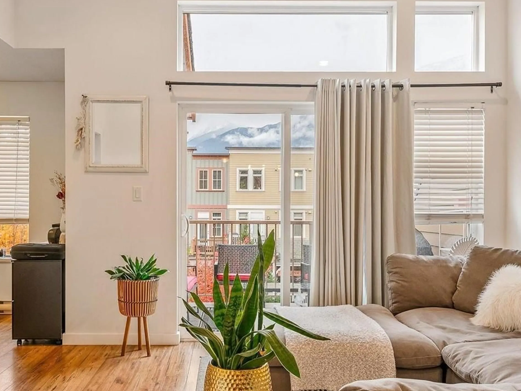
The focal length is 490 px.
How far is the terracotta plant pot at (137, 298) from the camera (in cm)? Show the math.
Edge pixels: (117, 298), (158, 298)
True span ≈ 29.5 cm
Apparent span = 158 − 117 = 41 px
Distance from the camera = focal length × true span / apparent span = 490 × 29.5 / 41 = 352.6 cm
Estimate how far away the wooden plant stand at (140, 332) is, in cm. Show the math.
Edge pixels: (147, 318), (147, 356)
True span ≈ 28.3 cm
Apparent span = 356 − 318 = 38 px
Distance from the camera = focal length × true span / apparent span = 490 × 28.3 / 38 = 364.9 cm
